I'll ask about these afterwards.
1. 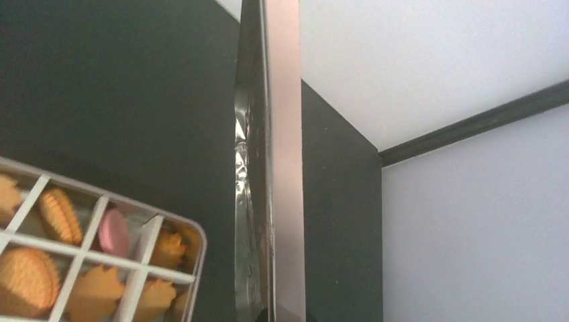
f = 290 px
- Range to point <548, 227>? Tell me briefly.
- Along the camera's viewing axis, point <548, 227> is 439 mm out.
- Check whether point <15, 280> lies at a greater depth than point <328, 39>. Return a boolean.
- false
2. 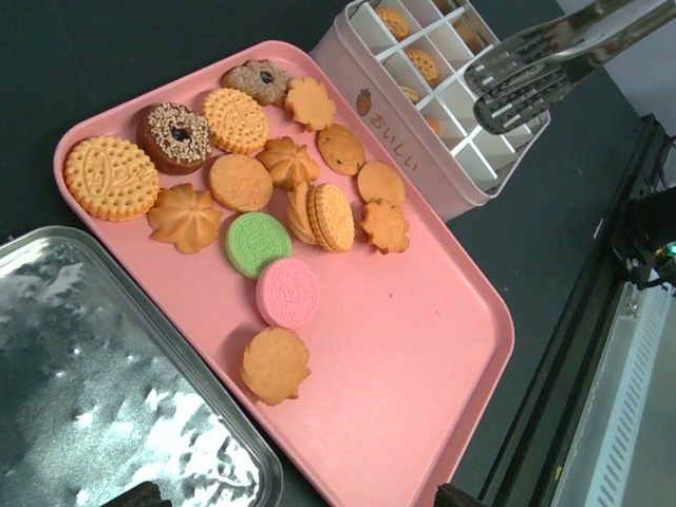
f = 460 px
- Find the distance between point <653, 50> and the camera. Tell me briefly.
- The range from the camera to point <653, 50> is 747 mm.
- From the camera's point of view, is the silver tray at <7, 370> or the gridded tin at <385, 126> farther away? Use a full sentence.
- Of the gridded tin at <385, 126> and the silver tray at <7, 370>, the one sitting further away is the gridded tin.
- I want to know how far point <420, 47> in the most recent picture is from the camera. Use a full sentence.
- Point <420, 47> in the most recent picture has a depth from the camera of 396 mm.
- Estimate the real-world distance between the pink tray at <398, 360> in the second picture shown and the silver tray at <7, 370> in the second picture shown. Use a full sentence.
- The distance of the pink tray at <398, 360> in the second picture shown from the silver tray at <7, 370> in the second picture shown is about 229 mm.
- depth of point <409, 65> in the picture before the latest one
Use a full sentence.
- Looking through the camera, point <409, 65> in the picture before the latest one is about 528 mm away.
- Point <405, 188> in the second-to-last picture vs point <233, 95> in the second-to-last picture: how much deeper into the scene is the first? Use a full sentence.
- The distance from the camera to point <405, 188> in the second-to-last picture exceeds that to point <233, 95> in the second-to-last picture by 241 mm.
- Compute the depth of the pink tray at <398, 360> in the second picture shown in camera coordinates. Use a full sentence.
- Relative to the camera, the pink tray at <398, 360> in the second picture shown sits at a depth of 320 mm.
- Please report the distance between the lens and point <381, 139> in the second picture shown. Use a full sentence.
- The distance between the lens and point <381, 139> in the second picture shown is 368 mm.
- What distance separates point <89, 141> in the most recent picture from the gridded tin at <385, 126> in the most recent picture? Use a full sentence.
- The distance of point <89, 141> in the most recent picture from the gridded tin at <385, 126> in the most recent picture is about 214 mm.
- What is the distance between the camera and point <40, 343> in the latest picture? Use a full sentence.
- Point <40, 343> in the latest picture is at a depth of 201 mm.
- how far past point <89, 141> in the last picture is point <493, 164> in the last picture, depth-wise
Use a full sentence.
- The depth of point <493, 164> in the last picture minus the depth of point <89, 141> in the last picture comes out to 172 mm.
